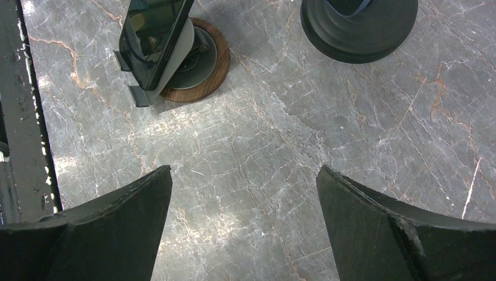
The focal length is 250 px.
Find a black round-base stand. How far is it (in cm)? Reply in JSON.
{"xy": [357, 29], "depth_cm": 24.4}
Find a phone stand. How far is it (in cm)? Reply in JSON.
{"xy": [197, 67], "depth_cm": 25.7}
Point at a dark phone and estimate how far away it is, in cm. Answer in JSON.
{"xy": [155, 17], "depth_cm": 20.9}
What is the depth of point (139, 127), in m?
0.266
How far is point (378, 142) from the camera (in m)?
0.244
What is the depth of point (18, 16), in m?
0.296
